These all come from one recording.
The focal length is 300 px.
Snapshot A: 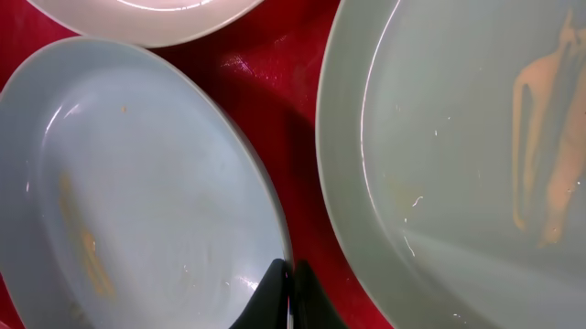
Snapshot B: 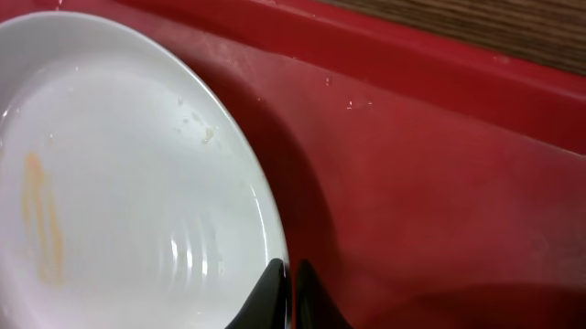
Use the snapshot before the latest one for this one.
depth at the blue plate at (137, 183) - 0.132 m.
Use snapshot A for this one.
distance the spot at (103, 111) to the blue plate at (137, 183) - 0.035 m.
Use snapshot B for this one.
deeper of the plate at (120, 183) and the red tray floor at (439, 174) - The plate.
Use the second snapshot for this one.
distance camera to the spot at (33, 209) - 0.144 m.
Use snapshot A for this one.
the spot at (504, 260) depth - 0.104 m.
